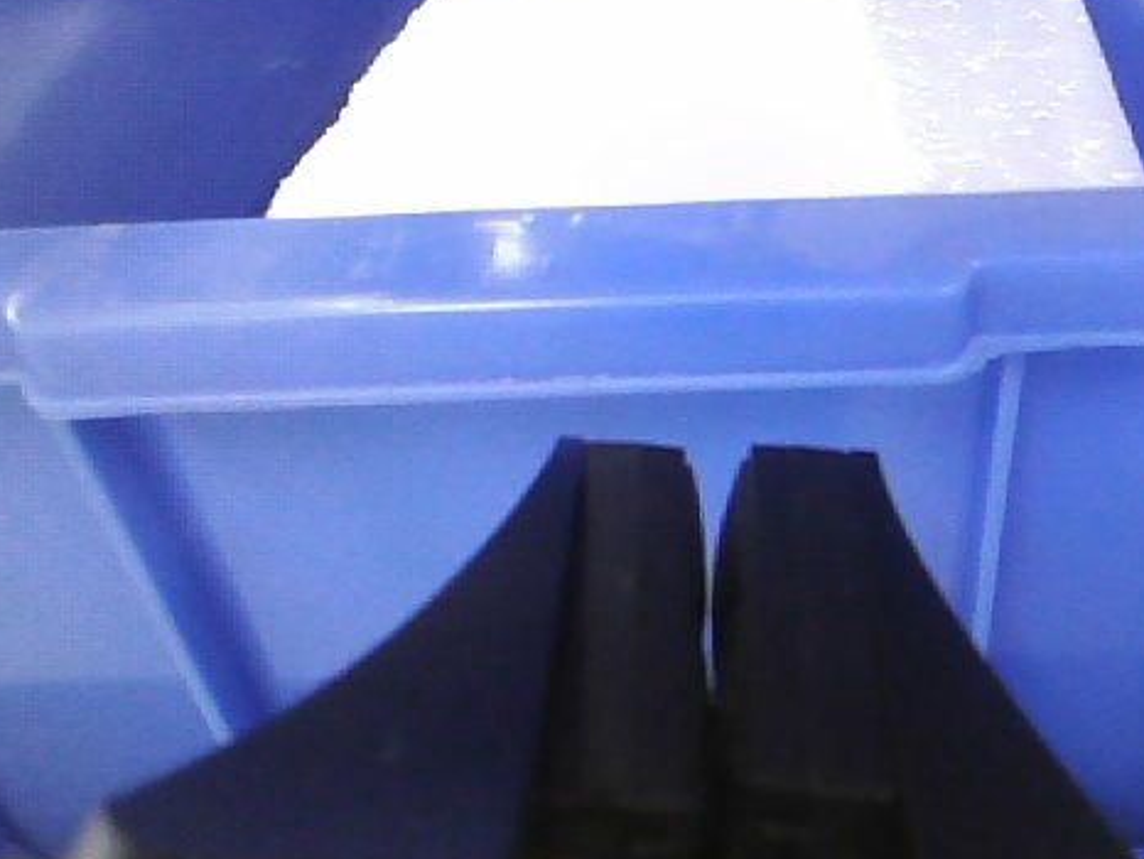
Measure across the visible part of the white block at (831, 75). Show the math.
Physical span ≈ 24.4 cm
Opposite edges: (352, 93), (1103, 65)
Span in pixels = √((1103 - 352)² + (93 - 65)²) = 752 px
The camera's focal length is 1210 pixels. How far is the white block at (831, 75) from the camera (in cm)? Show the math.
Distance from the camera = focal length · physical span / span in pixels = 1210 · 24.4 / 752 = 39.3 cm
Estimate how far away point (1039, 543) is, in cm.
19.7
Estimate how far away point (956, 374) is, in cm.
13.5
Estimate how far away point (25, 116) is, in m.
0.298
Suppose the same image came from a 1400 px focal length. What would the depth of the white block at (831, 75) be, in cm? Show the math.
Distance from the camera = focal length · physical span / span in pixels = 1400 · 24.4 / 752 = 45.4 cm
